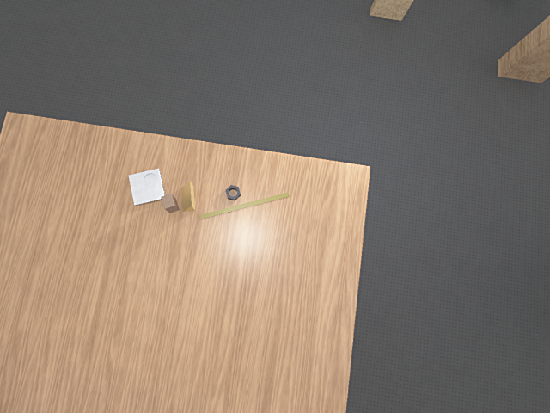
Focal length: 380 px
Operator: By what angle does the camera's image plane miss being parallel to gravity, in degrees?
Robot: Around 79°
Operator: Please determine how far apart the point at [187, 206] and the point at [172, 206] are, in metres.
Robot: Around 0.04 m
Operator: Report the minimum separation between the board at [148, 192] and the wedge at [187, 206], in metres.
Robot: Around 0.04 m
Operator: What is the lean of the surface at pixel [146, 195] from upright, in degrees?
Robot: Around 90°
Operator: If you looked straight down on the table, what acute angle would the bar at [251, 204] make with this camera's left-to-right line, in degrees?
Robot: Around 15°
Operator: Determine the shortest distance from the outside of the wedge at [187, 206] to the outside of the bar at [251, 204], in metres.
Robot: Around 0.02 m
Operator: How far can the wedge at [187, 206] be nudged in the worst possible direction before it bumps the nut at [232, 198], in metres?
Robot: Around 0.09 m
